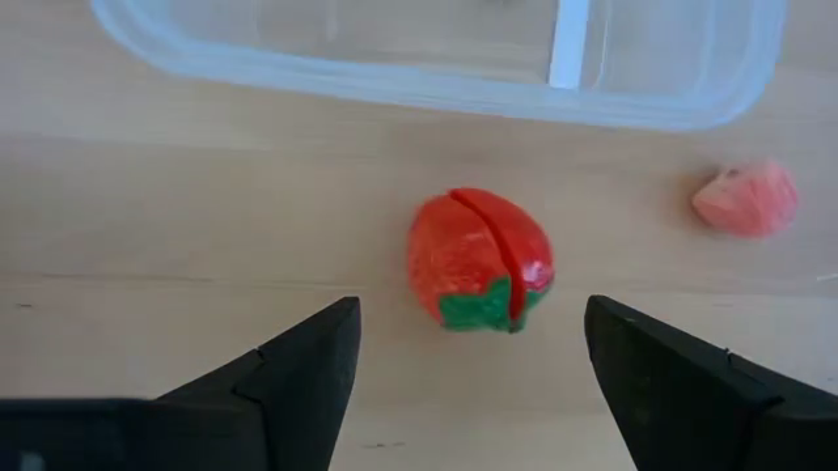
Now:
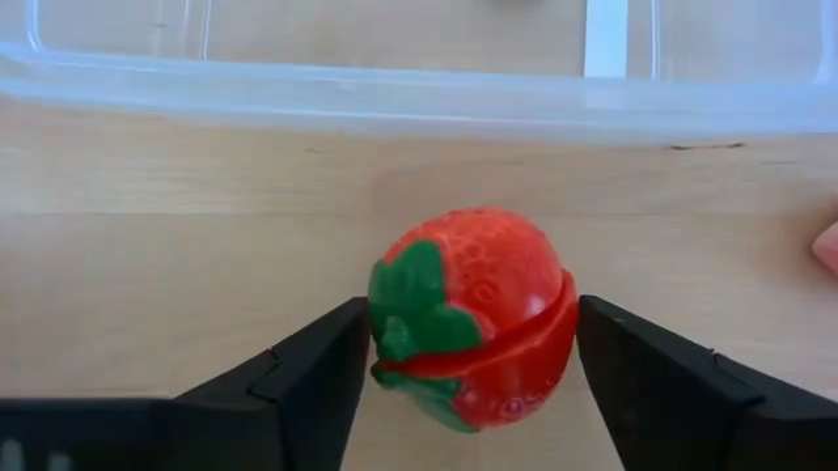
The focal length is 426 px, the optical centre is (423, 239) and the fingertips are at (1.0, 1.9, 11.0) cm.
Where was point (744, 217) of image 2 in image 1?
[649, 177]
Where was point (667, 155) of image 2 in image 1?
[601, 131]
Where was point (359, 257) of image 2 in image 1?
[370, 191]
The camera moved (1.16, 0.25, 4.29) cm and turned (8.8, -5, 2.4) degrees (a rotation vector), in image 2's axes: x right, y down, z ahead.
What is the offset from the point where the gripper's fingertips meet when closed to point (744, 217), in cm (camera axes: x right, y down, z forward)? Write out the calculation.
Same point in image 1: (649, 177)
Lens distortion: small
Corrected for the turn = (649, 177) rotated by (-8.8, 5, -2.4) degrees = (694, 231)
Disparity in x = 694 - 744 = -50 px
Pixels from centre = 694 - 423 = 271 px
Depth = (focal length * move right - pixels from centre * move ahead) / disparity = (426 * 1.16 - 271 * 4.29) / (-50) = (494.16 - 1162.59) / (-50) = -668.43 / (-50) = 13.4 cm
Right of the camera ≈ 10.3 cm
Down from the camera ≈ -0.7 cm
From the fingertips = (right, down, depth) - fingertips = (10.3, -0.7, 13.4) - (1.0, 1.9, 11.0) = (9.3, -2.6, 2.4) cm
Between the fingers? no
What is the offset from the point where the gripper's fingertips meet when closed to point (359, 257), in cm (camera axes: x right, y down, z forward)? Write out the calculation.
Same point in image 1: (370, 191)
Lens distortion: small
Corrected for the turn = (370, 191) rotated by (-8.8, 5, -2.4) degrees = (407, 258)
Disparity in x = 407 - 359 = 48 px
Pixels from centre = 407 - 423 = -16 px
Depth = (focal length * move right - pixels from centre * move ahead) / disparity = (426 * 1.16 - (-16) * 4.29) / 48 = (494.16 - (-68.64)) / 48 = 562.8 / 48 = 11.7 cm
Right of the camera = (x - centre x) * depth / focal length = (359 - 423) * 11.7 / 426 = -1.8 cm
Down from the camera = (y - centre y) * depth / focal length = (257 - 239) * 11.7 / 426 = 0.5 cm
From the fingertips = (right, down, depth) - fingertips = (-1.8, 0.5, 11.7) - (1.0, 1.9, 11.0) = (-2.8, -1.4, 0.7) cm
Between the fingers? maybe
